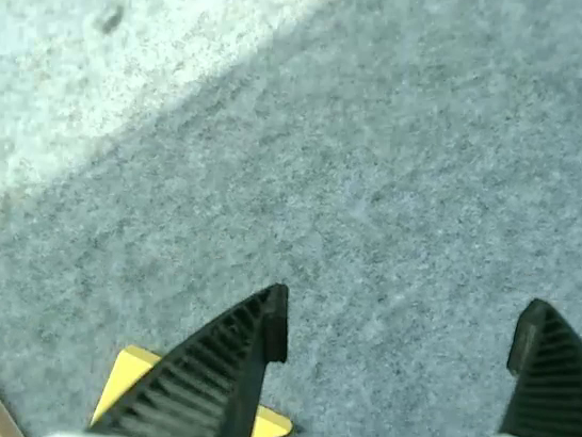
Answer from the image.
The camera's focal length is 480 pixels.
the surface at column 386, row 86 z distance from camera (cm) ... 17.2
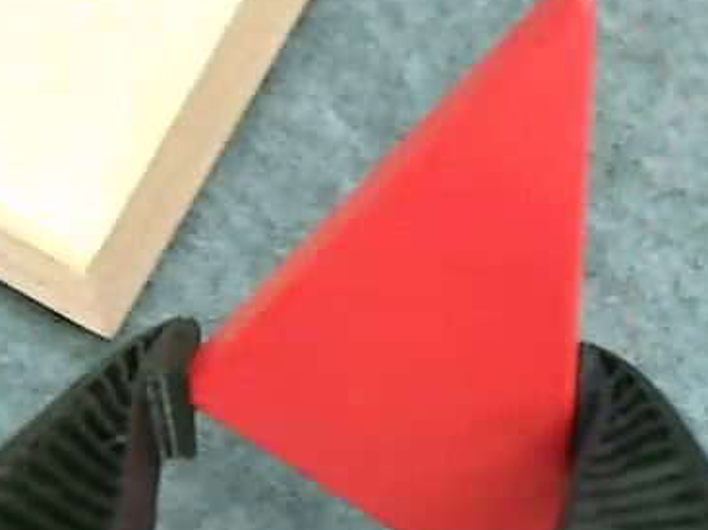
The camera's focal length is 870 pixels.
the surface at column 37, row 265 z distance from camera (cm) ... 16.0
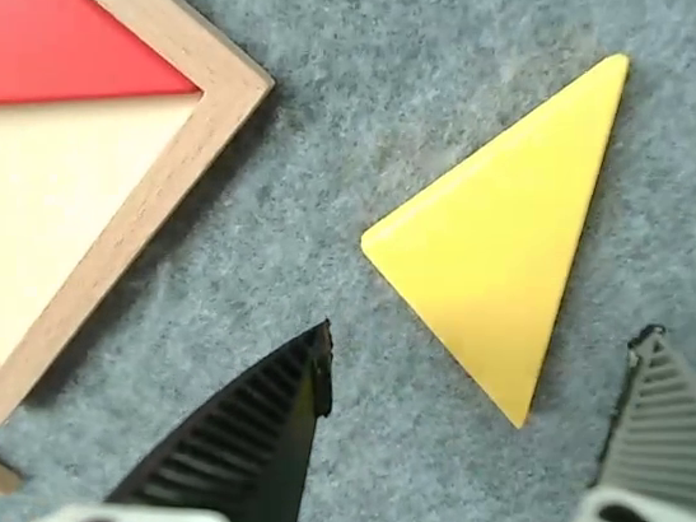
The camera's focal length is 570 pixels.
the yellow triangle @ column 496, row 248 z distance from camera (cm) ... 13.0
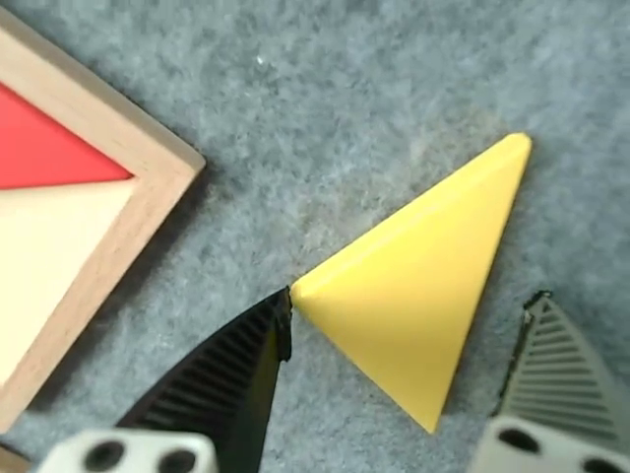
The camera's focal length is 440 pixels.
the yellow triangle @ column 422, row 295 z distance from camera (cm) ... 11.2
